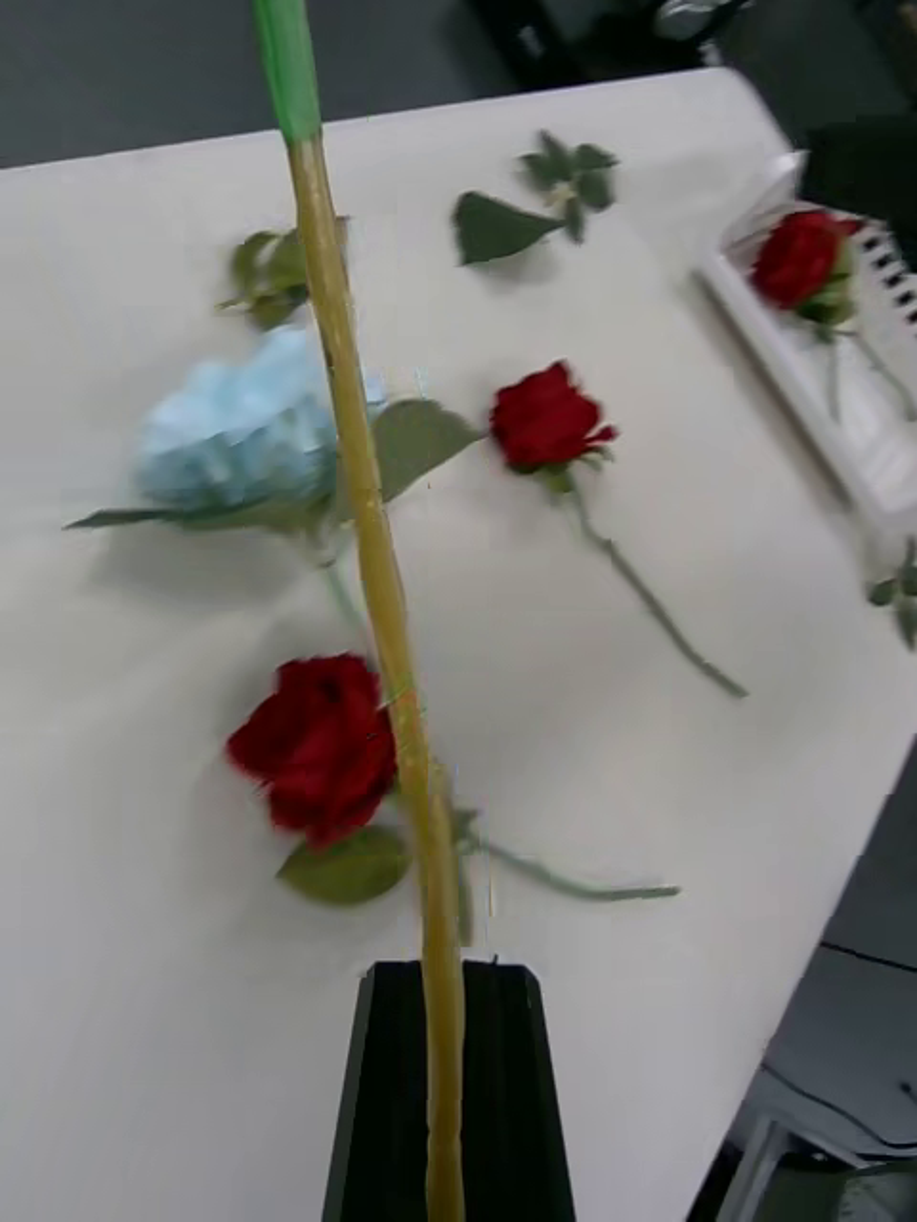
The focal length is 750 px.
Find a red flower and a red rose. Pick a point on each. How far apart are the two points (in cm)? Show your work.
Red flower: at (801, 256), depth ≈ 74.1 cm
Red rose: at (325, 753), depth ≈ 34.2 cm
Difference across the image ≈ 58.3 cm
Depth difference = 74.1 - 34.2 = 39.9 cm
Total distance = sqrt(difference across the image^2 + depth difference^2) = sqrt(58.3^2 + 39.9^2) = 70.6 cm
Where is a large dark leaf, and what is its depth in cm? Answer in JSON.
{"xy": [478, 226], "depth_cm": 59.4}
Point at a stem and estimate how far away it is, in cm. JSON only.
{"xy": [587, 527], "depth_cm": 56.9}
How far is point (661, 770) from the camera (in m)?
0.533
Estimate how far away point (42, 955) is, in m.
0.320
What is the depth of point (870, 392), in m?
0.870
